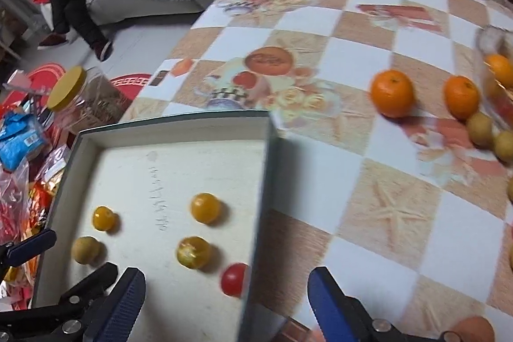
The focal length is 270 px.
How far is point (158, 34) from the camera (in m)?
1.336
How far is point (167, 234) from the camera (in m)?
0.209
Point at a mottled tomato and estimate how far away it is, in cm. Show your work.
Position in the image: (192, 252)
Edges: (178, 244), (210, 261)
Span in pixels = √((210 − 178)² + (261 − 244)²) = 36 px
Physical span ≈ 2.5 cm
Depth = focal length × physical span ÷ span in pixels = 270 × 2.5 ÷ 36 = 18.8 cm
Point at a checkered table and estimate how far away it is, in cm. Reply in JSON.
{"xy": [385, 209], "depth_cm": 16.0}
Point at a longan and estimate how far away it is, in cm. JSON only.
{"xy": [86, 250], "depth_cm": 21.4}
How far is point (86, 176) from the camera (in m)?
0.269
